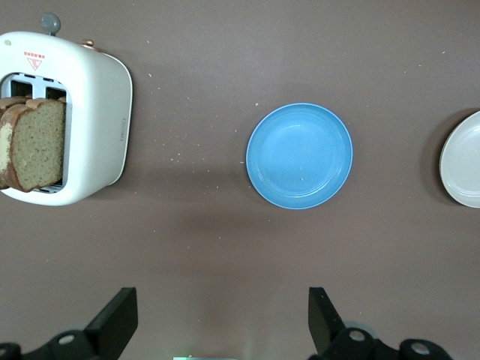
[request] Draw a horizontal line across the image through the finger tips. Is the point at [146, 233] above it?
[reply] Yes.
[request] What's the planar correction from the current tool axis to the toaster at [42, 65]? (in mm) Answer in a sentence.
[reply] The sideways and vertical offset from the gripper's axis to the toaster at [42, 65] is 237 millimeters to the left and 190 millimeters up.
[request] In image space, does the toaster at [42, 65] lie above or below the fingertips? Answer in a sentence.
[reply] In the photo, the toaster at [42, 65] is above the fingertips.
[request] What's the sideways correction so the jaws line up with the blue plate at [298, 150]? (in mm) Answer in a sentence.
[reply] The left/right gap between the gripper fingers and the blue plate at [298, 150] measures 116 millimeters to the right.
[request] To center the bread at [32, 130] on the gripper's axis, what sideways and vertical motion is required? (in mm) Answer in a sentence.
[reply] The in-plane displacement from the gripper axis to the bread at [32, 130] amounts to 231 millimeters to the left and 107 millimeters up.
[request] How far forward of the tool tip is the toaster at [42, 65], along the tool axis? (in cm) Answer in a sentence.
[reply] Ignoring sideways offset, the toaster at [42, 65] is ahead of the fingertips along the tool axis by 20.8 centimeters.
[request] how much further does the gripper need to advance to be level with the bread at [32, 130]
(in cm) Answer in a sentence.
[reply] The approach depth from the fingertips to the bread at [32, 130] is about 17.6 centimeters.
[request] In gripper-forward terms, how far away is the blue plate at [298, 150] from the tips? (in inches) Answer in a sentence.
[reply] The forward distance from the fingertips along the gripper's pointing direction to the blue plate at [298, 150] is 15.5 inches.
